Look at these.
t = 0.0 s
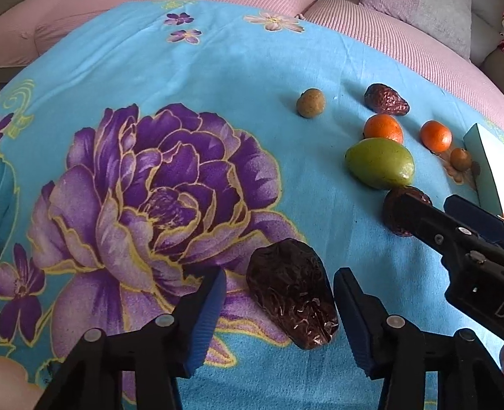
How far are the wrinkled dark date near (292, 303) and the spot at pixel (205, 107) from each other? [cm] ~15.2 centimetres
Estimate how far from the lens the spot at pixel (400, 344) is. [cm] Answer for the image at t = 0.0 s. Close to 5.9 centimetres.
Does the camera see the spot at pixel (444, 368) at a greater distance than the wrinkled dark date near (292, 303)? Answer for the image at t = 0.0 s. No.
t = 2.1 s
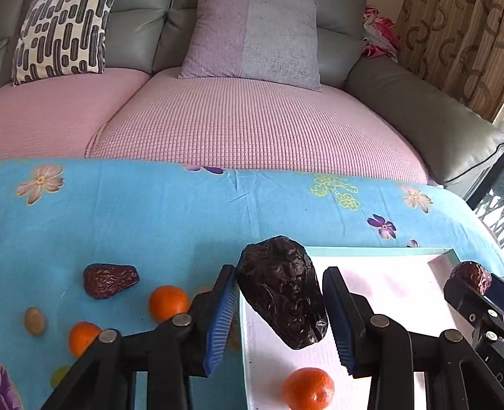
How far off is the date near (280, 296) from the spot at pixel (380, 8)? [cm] It's about 151.6 centimetres.
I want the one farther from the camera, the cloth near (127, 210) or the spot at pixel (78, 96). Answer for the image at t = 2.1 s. That would be the spot at pixel (78, 96).
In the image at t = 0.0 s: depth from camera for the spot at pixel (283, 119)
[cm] The spot at pixel (283, 119) sits about 19.3 centimetres away.
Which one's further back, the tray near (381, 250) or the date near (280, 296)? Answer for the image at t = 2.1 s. It's the tray.
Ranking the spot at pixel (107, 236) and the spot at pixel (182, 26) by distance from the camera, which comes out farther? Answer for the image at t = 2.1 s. That would be the spot at pixel (182, 26).
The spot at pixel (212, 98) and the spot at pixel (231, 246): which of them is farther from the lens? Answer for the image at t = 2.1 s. I think the spot at pixel (212, 98).
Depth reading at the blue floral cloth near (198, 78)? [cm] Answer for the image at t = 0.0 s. Around 20.5 centimetres.
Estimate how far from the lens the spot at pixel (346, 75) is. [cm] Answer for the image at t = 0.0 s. It's 25.1 centimetres away.
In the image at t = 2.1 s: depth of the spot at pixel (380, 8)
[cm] Depth: 92.9 centimetres.
